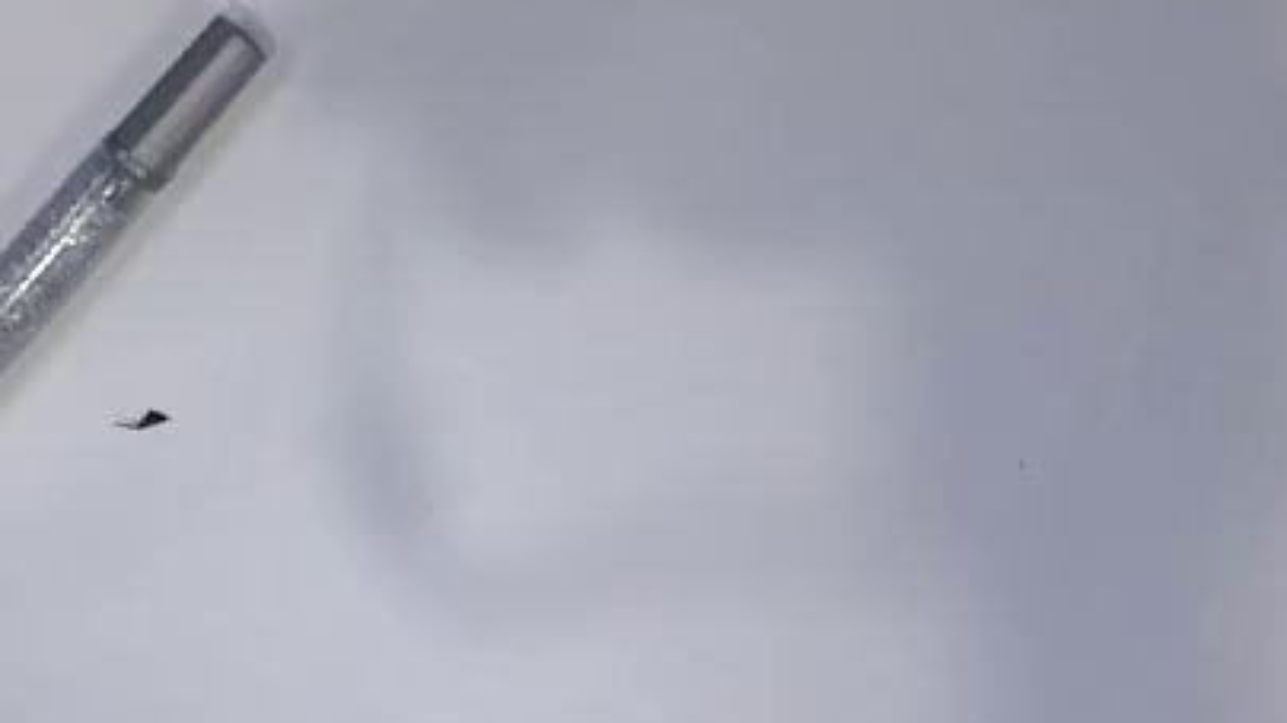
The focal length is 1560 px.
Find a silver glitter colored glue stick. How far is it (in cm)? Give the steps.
Location: (36, 275)
Opposite edges: (3, 255), (63, 307)
Size in pixels = √((63 - 3)² + (307 - 255)²) = 79 px
True size ≈ 1.5 cm
Depth = focal length · true size / size in pixels = 1560 · 1.5 / 79 = 29.6 cm
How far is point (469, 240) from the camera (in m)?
0.297
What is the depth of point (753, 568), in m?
0.302
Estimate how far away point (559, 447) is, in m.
0.302
